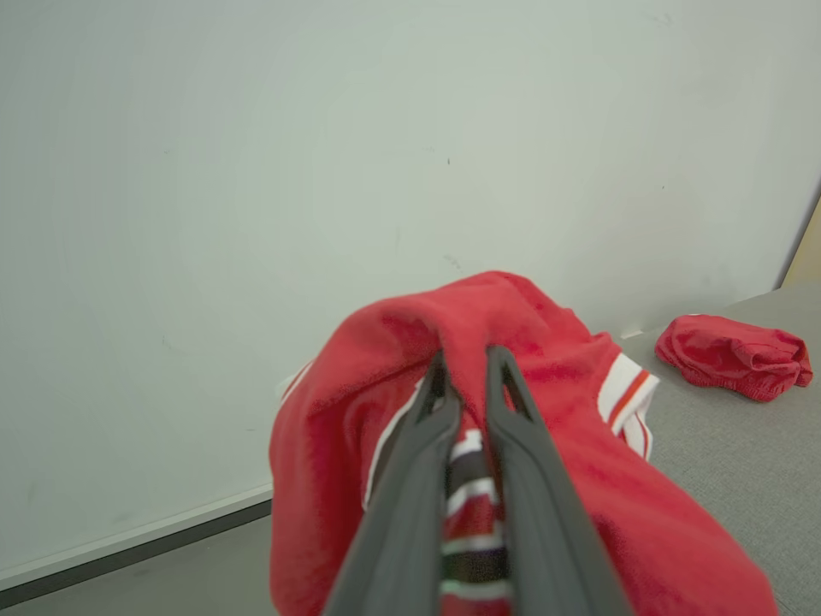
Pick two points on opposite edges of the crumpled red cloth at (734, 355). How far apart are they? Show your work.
Physical size: about 8.9 cm
Endpoints: (727, 388), (743, 322)
Size in pixels = sqrt((743 - 727)^2 + (388 - 322)^2) = 68 px
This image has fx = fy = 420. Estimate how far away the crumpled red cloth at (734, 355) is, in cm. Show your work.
Distance = focal length * physical size / size in pixels = 420 * 8.9 / 68 = 55.0 cm
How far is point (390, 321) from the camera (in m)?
0.11
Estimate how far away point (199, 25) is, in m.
0.43
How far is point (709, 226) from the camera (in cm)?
111.0
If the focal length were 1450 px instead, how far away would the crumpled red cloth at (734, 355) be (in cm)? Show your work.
Distance = focal length * physical size / size in pixels = 1450 * 8.9 / 68 = 189.8 cm
